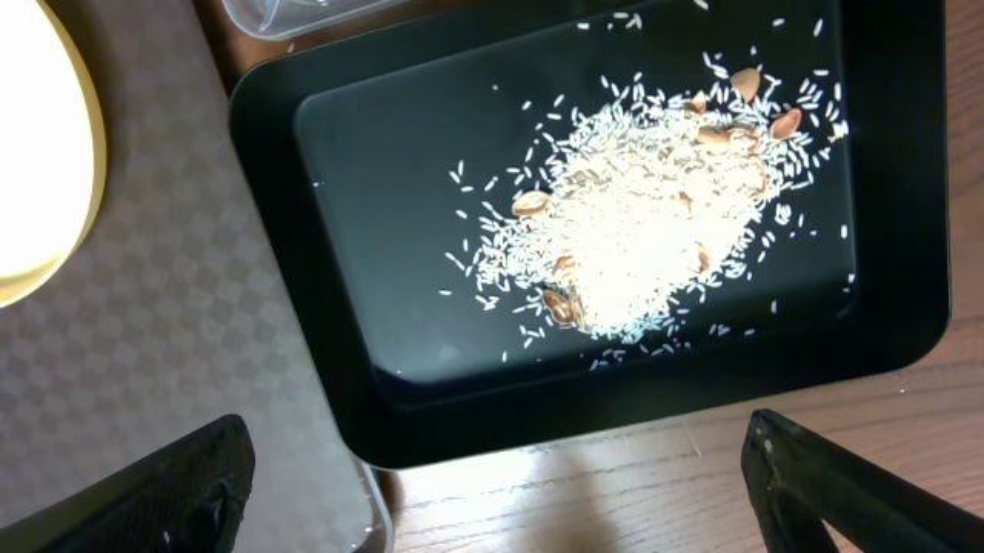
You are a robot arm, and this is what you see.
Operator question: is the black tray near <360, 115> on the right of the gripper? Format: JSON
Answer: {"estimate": false}
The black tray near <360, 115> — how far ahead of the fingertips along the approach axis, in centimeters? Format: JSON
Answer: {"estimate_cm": 17.1}
